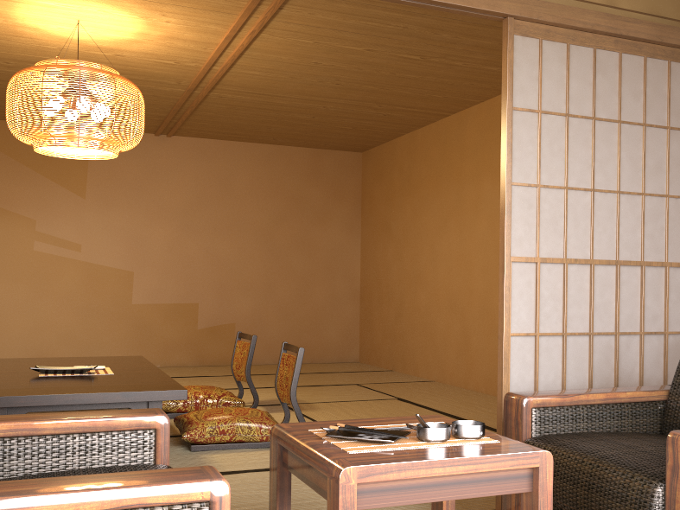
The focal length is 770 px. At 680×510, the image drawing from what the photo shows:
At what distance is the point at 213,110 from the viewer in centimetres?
718

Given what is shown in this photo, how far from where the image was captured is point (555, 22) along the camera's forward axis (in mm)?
3037

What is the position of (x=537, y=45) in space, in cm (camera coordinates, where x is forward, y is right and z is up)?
(378, 97, 103)

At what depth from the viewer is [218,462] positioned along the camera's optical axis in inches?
149

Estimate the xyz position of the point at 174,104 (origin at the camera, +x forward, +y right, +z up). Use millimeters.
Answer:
(6982, -1479, 1343)

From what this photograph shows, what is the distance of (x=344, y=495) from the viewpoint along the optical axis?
1.58 m

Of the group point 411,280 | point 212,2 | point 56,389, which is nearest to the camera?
point 56,389

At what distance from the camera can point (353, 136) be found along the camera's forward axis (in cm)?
822

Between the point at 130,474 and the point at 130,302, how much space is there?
23.1ft

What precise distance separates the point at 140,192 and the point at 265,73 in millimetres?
2912

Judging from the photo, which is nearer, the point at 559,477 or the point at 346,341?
the point at 559,477

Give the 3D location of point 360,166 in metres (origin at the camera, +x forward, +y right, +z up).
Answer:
(9.19, 0.25, 1.05)

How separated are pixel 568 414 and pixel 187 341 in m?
6.36

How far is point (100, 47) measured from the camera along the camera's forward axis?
538cm

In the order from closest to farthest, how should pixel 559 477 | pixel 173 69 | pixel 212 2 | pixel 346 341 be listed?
pixel 559 477, pixel 212 2, pixel 173 69, pixel 346 341

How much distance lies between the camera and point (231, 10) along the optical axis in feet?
15.1

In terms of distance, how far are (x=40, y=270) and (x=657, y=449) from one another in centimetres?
697

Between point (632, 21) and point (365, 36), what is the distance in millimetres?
2150

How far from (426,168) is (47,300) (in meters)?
4.06

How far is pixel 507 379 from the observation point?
2.93 metres

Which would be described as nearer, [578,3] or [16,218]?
[578,3]

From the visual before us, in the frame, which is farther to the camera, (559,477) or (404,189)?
(404,189)

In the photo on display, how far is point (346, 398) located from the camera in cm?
603
